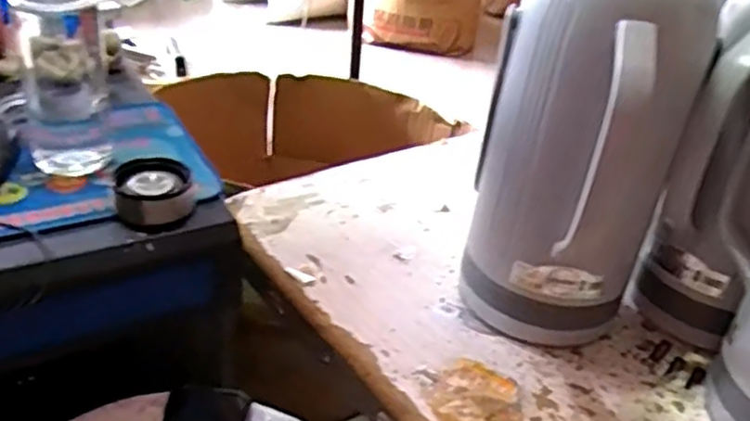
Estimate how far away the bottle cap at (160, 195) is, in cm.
65.5
